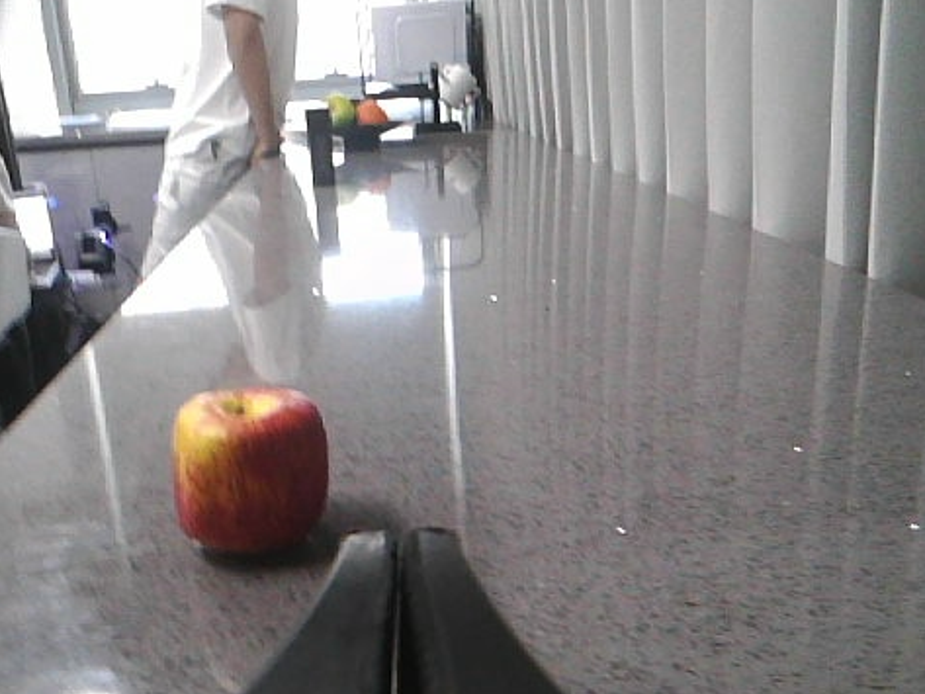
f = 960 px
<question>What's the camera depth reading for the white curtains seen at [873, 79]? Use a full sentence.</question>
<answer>The distance from the camera to the white curtains seen at [873, 79] is 0.831m.</answer>
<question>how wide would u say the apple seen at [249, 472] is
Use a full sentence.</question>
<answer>The apple seen at [249, 472] measures 0.065m across.</answer>
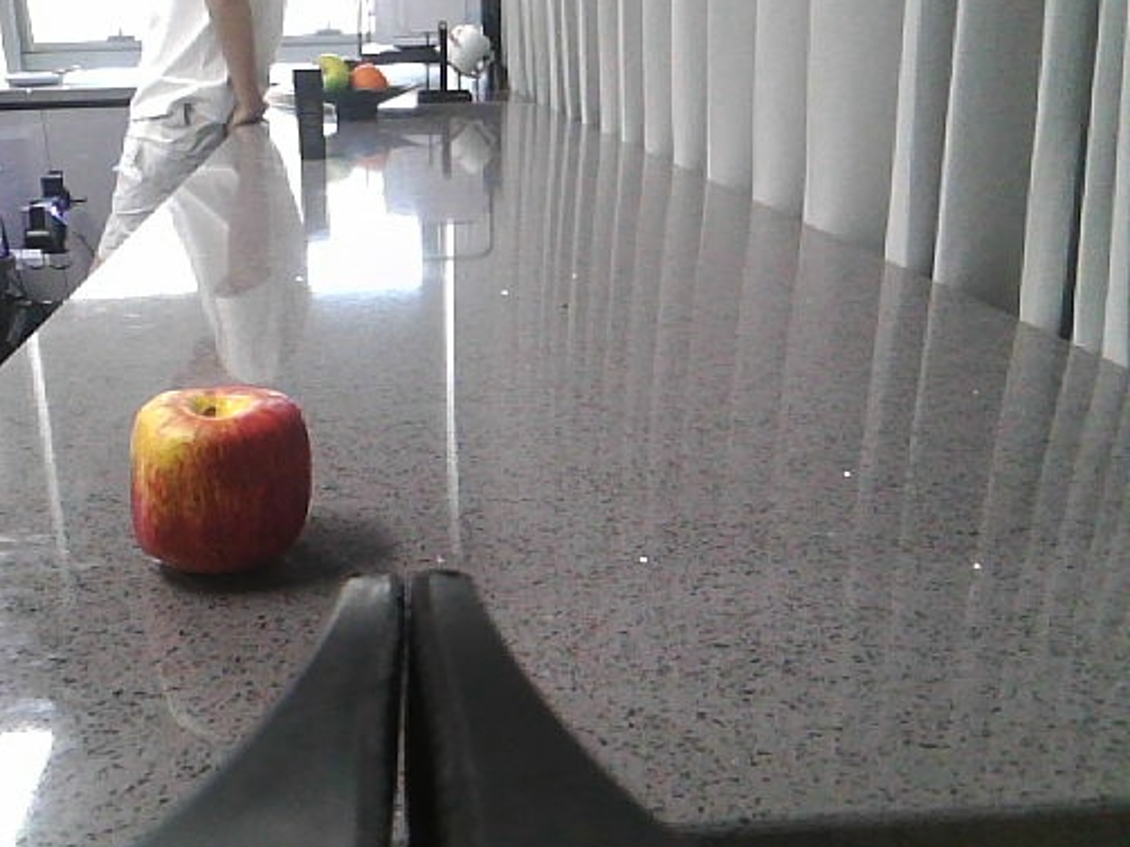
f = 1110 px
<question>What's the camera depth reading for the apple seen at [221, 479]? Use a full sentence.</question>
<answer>The distance from the camera to the apple seen at [221, 479] is 0.402m.</answer>
